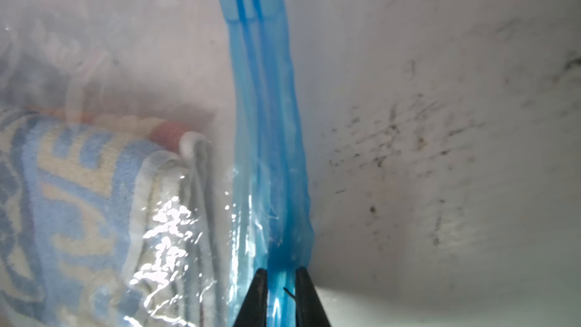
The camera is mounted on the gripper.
Q1. quick check: the towel at pixel (94, 224) left or right of the tool tip
A1. Left.

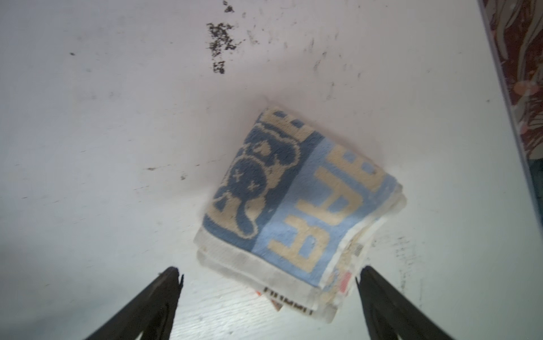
Q2. quick check: the towel at pixel (304, 200) left or right of the tool tip
A2. Right.

